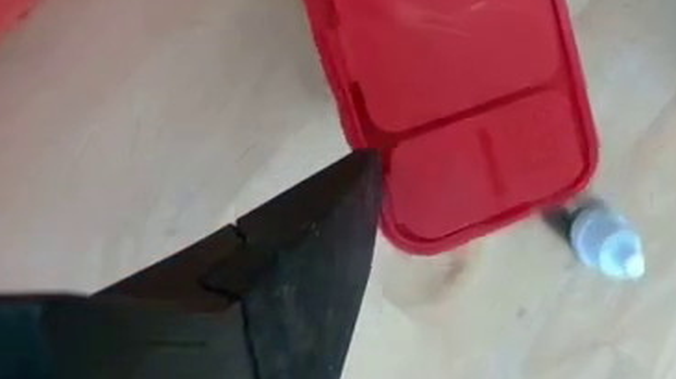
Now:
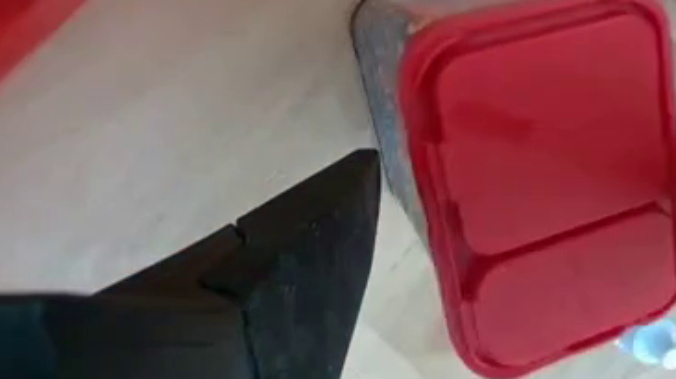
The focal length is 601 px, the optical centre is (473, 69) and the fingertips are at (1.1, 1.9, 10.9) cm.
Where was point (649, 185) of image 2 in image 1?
[545, 63]
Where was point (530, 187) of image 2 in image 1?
[425, 72]
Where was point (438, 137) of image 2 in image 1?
[335, 23]
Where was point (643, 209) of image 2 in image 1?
[544, 87]
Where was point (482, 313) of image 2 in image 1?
[396, 187]
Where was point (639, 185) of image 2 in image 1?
[536, 63]
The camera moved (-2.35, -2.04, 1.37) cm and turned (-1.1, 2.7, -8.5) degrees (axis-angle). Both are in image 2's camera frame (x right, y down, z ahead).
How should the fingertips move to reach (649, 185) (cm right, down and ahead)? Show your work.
Match in image 1: (545, 63)
Lens distortion: small
Corrected for the turn = (545, 63) rotated by (1.1, -2.7, 8.5) degrees = (517, 60)
Disparity in x = 517 − 649 = -132 px
Pixels from centre = 517 − 473 = 44 px
Depth = (focal length × move right − pixels from centre × move ahead) ÷ disparity = (601 × (-2.35) − 44 × 1.37) ÷ (-132) = (-1412.35 − 60.28) ÷ (-132) = -1472.63 ÷ (-132) = 11.2 cm
Right of the camera = (x − centre x) × depth ÷ focal length = (649 − 473) × 11.2 ÷ 601 = 3.3 cm
Down from the camera = (y − centre y) × depth ÷ focal length = (185 − 69) × 11.2 ÷ 601 = 2.2 cm
From the fingertips = (right, down, depth) − fingertips = (3.3, 2.2, 11.2) − (1.1, 1.9, 10.9) = (2.2, 0.3, 0.3) cm
Would closing now pinch that exact spot? maybe
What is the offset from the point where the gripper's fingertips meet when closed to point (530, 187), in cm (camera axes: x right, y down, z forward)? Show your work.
Match in image 1: (425, 72)
Lens distortion: small
Corrected for the turn = (425, 72) rotated by (1.1, -2.7, 8.5) degrees = (397, 51)
Disparity in y = 51 − 187 = -136 px
Pixels from centre = 51 − 69 = -18 px
Depth = (focal length × move down − pixels from centre × move ahead) ÷ disparity = (601 × (-2.04) − (-18) × 1.37) ÷ (-136) = (-1226.04 − (-24.66)) ÷ (-136) = -1201.38 ÷ (-136) = 8.8 cm
Right of the camera = (x − centre x) × depth ÷ focal length = (530 − 473) × 8.8 ÷ 601 = 0.8 cm
Down from the camera = (y − centre y) × depth ÷ focal length = (187 − 69) × 8.8 ÷ 601 = 1.7 cm
From the fingertips = (right, down, depth) − fingertips = (0.8, 1.7, 8.8) − (1.1, 1.9, 10.9) = (-0.3, -0.2, -2.1) cm
Would closing now pinch that exact spot? yes
